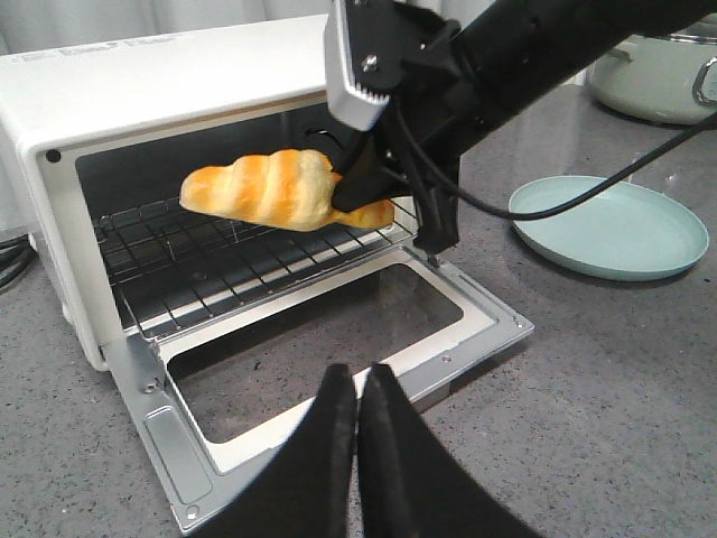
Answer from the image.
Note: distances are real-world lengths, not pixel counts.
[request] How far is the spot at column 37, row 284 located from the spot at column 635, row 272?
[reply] About 21.9 inches.
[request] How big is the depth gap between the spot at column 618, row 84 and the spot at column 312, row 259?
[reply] About 15.5 inches.
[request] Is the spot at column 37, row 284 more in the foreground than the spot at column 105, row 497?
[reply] No.
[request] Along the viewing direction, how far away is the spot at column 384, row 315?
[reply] About 19.4 inches.
